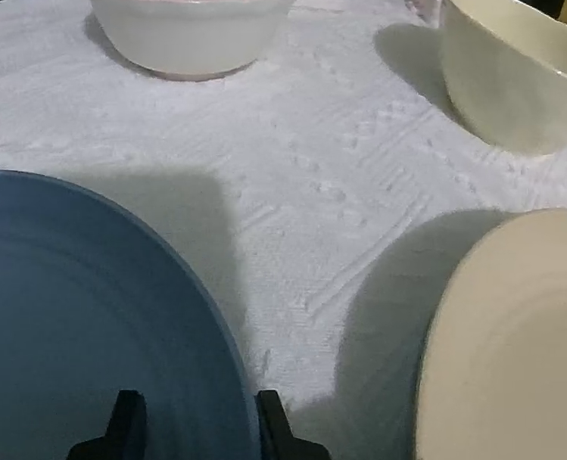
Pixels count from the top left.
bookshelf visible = No.
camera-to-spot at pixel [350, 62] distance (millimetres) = 278
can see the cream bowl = Yes.
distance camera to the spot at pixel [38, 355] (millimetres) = 122
